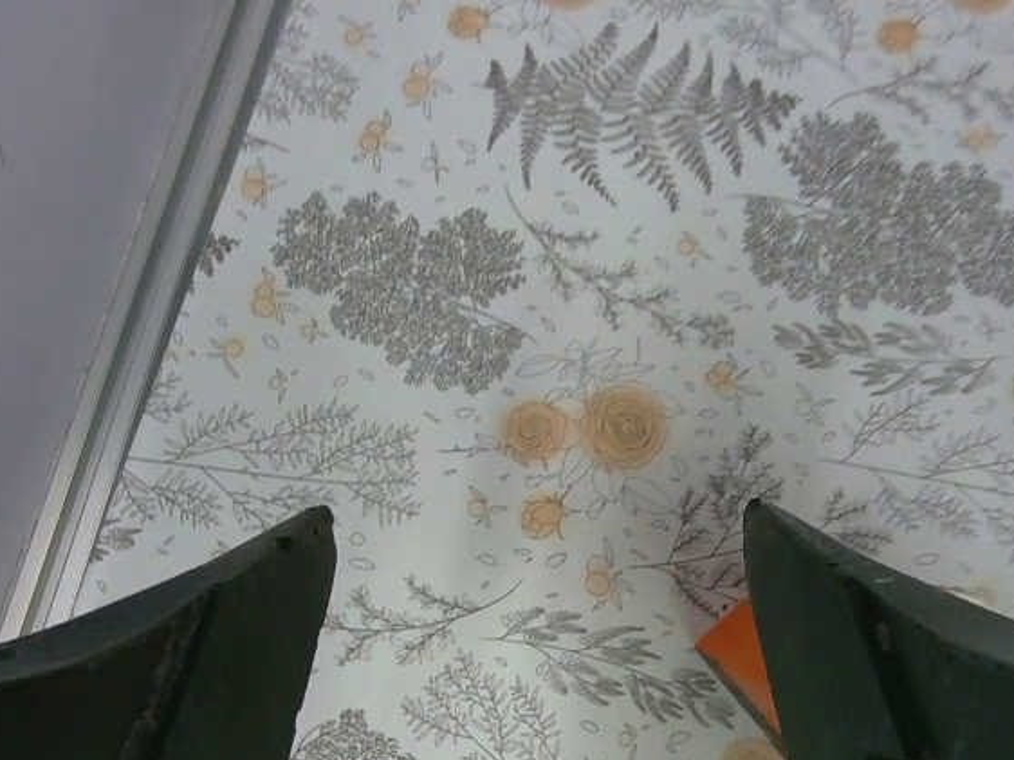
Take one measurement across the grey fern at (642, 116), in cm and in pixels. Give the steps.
True size ≈ 13.6 cm
Endpoints: (494, 100), (765, 130)
Size in pixels = sqrt((765 - 494)^2 + (130 - 100)^2) = 273 px
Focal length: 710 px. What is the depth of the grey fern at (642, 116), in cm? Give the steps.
Depth = focal length * true size / size in pixels = 710 * 13.6 / 273 = 35.4 cm
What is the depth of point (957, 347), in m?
0.335
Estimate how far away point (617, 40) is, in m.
0.357
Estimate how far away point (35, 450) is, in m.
0.327
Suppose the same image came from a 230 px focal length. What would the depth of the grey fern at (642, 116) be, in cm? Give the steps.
Depth = focal length * true size / size in pixels = 230 * 13.6 / 273 = 11.5 cm
